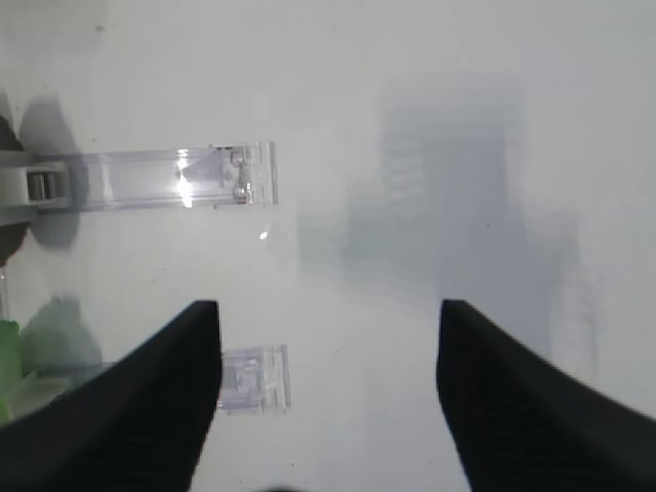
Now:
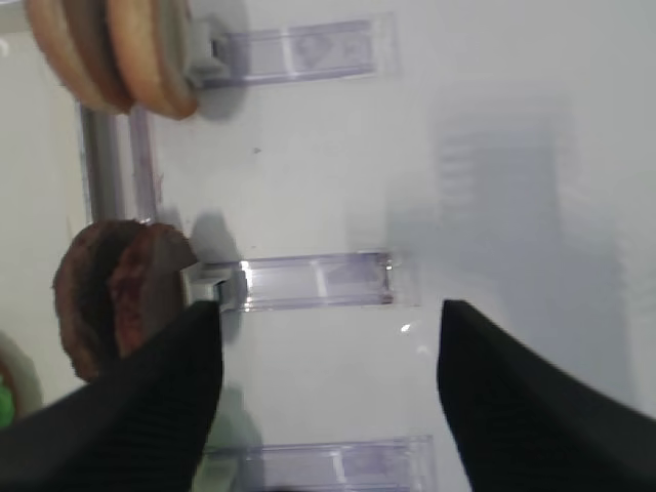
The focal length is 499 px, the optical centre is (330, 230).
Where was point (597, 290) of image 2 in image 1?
[457, 192]
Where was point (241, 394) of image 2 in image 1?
[78, 305]
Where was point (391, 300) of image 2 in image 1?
[245, 200]
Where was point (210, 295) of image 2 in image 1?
[24, 177]
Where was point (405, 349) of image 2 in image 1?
[261, 254]
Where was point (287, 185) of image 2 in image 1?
[131, 70]
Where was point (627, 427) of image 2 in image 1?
on the gripper
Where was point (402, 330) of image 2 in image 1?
[260, 237]
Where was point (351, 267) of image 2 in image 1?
[203, 163]
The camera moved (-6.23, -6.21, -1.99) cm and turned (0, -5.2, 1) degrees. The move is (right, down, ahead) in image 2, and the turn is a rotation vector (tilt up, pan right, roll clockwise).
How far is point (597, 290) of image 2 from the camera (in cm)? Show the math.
Match in image 1: (457, 192)
Lens distortion: small
Corrected for the turn = (457, 192) rotated by (0, 5.2, -1) degrees = (506, 188)
Disparity in y = 188 - 290 = -102 px
Pixels from centre = 188 - 230 = -42 px
Depth = (focal length · move down - pixels from centre · move ahead) / disparity = (499 · (-6.21) - (-42) · (-1.99)) / (-102) = (-3098.79 - 83.58) / (-102) = -3182.37 / (-102) = 31.2 cm
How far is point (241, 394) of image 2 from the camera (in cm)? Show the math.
Match in image 1: (78, 305)
Lens distortion: small
Corrected for the turn = (78, 305) rotated by (0, 5.2, -1) degrees = (134, 306)
Disparity in x = 134 - 241 = -107 px
Pixels from centre = 134 - 330 = -196 px
Depth = (focal length · move right - pixels from centre · move ahead) / disparity = (499 · (-6.23) - (-196) · (-1.99)) / (-107) = (-3108.77 - 390.04) / (-107) = -3498.81 / (-107) = 32.7 cm
